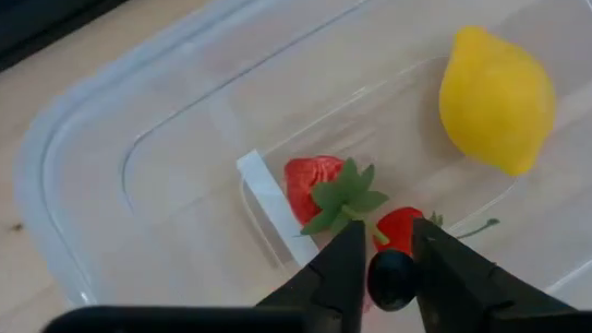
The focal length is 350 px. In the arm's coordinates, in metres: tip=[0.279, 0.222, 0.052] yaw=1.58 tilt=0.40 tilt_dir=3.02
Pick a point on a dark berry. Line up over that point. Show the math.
Dark berry: pixel (391, 281)
Where the gripper would land: (361, 219)
Offset right in the picture ≈ 0.000 m
Offset up in the picture ≈ -0.009 m
Picture right, in the arm's axes = (cos(yaw), sin(yaw)) = (cos(1.58), sin(1.58)) = (-0.009, 1.000)
Picture up, in the arm's axes = (-sin(yaw), cos(yaw)) = (-1.000, -0.009)
Move = offset right × picture right + offset up × picture up = 0.000 × (-0.009, 1.000) + (-0.009) × (-1.000, -0.009) = (0.009, 0.000) m
Target = tip + move = (0.279, 0.222) + (0.009, 0.000) = (0.288, 0.222) m
Distance to move = √(0.009² + 0.000²) = 0.009 m
Lined up before moving (within 0.02 m)? 0.009 < 0.02, so yes
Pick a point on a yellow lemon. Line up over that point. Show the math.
Yellow lemon: pixel (496, 97)
Where the gripper would land: (361, 219)
Offset right in the picture ≈ 0.051 m
Offset up in the picture ≈ 0.051 m
Picture right, in the arm's axes = (cos(yaw), sin(yaw)) = (cos(1.58), sin(1.58)) = (-0.009, 1.000)
Picture up, in the arm's axes = (-sin(yaw), cos(yaw)) = (-1.000, -0.009)
Move = offset right × picture right + offset up × picture up = 0.051 × (-0.009, 1.000) + 0.051 × (-1.000, -0.009) = (-0.051, 0.051) m
Target = tip + move = (0.279, 0.222) + (-0.051, 0.051) = (0.228, 0.273) m
Distance to move = √((-0.051)² + 0.051²) = 0.072 m
Lined up before moving (within 0.02 m)? 0.072 ≥ 0.02, so no
